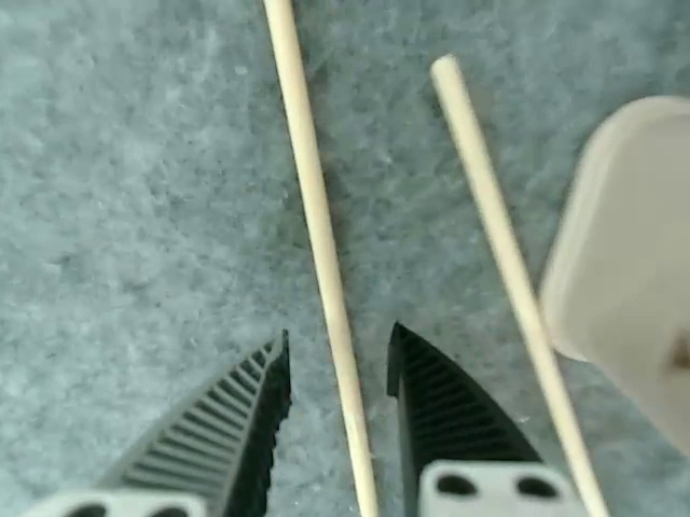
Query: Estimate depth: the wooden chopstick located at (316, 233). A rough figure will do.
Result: Somewhere near 13 cm.
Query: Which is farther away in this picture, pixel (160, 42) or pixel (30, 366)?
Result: The more distant is pixel (30, 366).
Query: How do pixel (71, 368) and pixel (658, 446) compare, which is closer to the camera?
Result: That would be pixel (71, 368).
